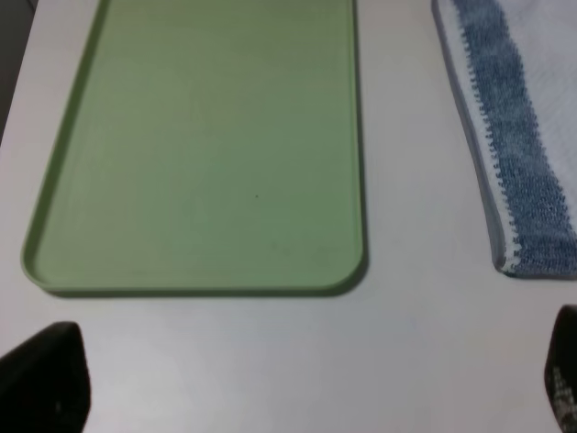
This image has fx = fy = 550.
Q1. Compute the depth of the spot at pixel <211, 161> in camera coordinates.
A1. Around 18.5 in.

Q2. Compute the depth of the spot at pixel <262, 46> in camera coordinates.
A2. Around 21.3 in.

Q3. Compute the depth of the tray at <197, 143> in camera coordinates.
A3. Around 18.9 in.

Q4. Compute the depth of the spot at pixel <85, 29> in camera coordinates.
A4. Around 22.5 in.

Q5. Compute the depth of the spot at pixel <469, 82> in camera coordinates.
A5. Around 19.7 in.

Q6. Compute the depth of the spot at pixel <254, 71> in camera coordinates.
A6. Around 20.6 in.

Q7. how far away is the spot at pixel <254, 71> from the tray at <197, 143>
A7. Around 3.8 in.

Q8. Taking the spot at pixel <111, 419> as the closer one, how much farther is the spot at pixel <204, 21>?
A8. Around 7.9 in.

